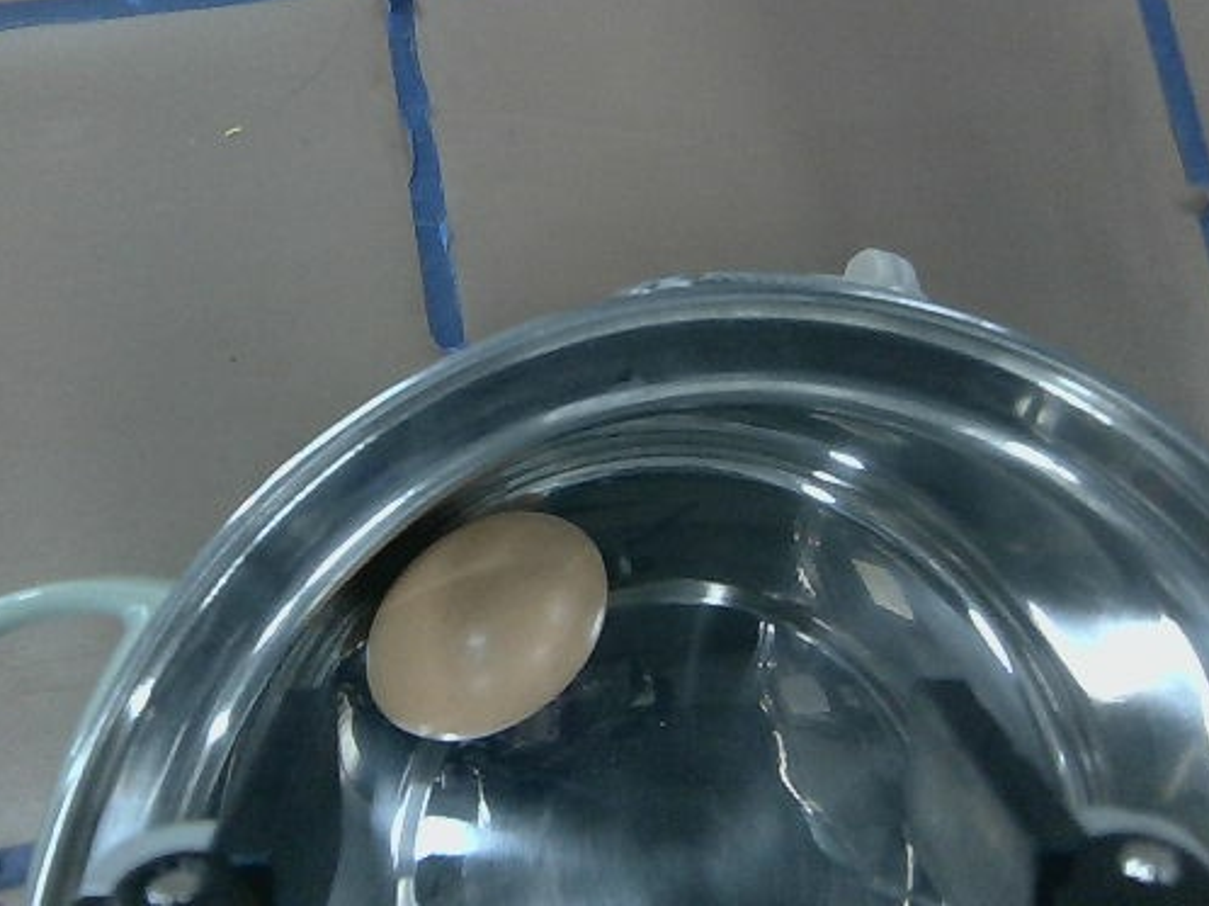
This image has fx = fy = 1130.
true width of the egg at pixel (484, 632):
0.06 m
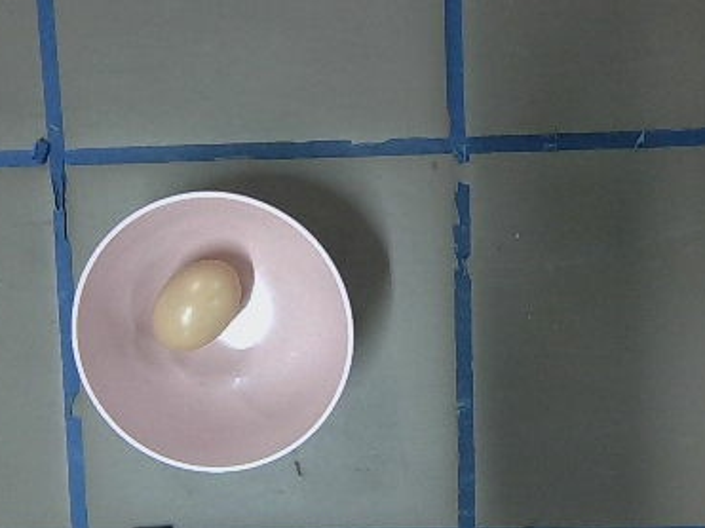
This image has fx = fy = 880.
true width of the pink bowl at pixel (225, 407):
0.15 m
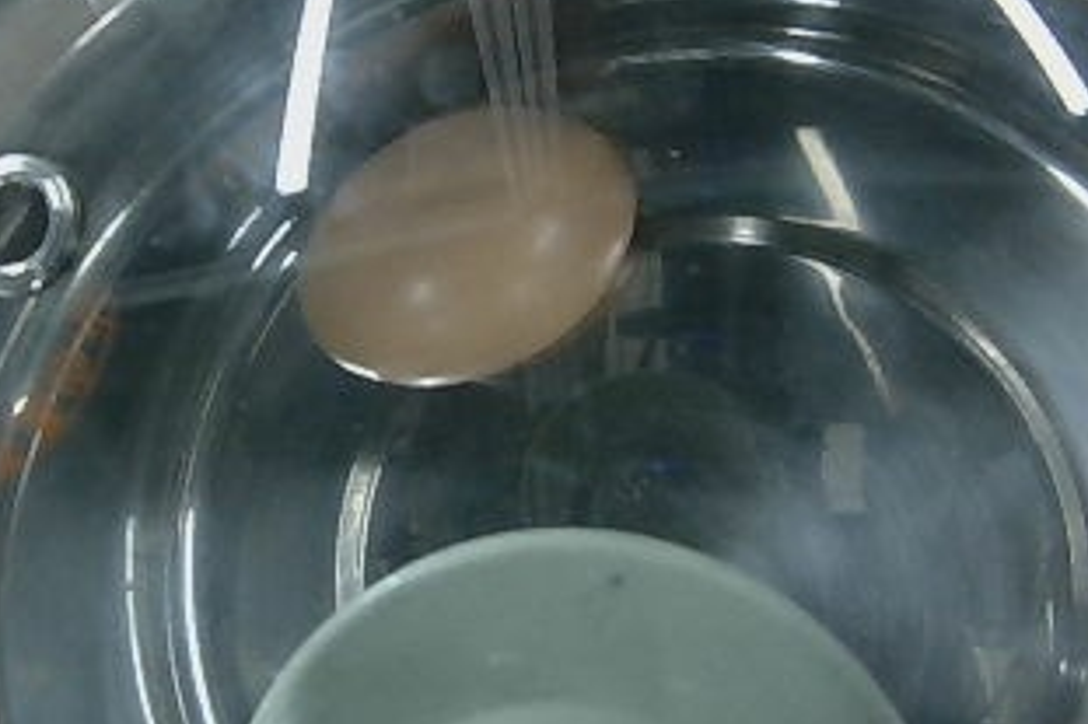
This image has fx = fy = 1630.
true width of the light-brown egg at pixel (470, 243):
0.06 m
